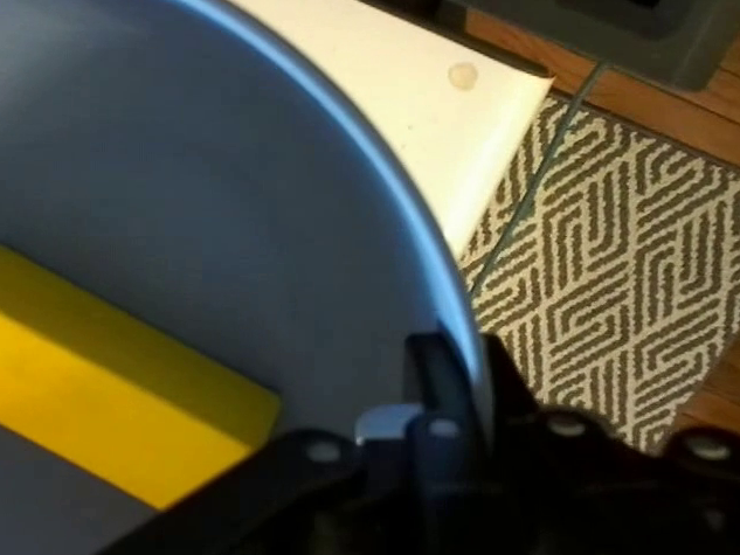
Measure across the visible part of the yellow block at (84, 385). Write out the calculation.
True size ≈ 3.8 cm
Opposite edges: (50, 449), (123, 313)
Size in pixels = √((123 - 50)² + (449 - 313)²) = 154 px
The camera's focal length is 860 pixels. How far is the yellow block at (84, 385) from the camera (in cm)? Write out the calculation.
Depth = focal length · true size / size in pixels = 860 · 3.8 / 154 = 21.2 cm
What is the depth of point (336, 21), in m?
0.394
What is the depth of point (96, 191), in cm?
20.8
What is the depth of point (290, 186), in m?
0.184
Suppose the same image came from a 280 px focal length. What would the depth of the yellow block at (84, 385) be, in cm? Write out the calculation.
Depth = focal length · true size / size in pixels = 280 · 3.8 / 154 = 6.9 cm
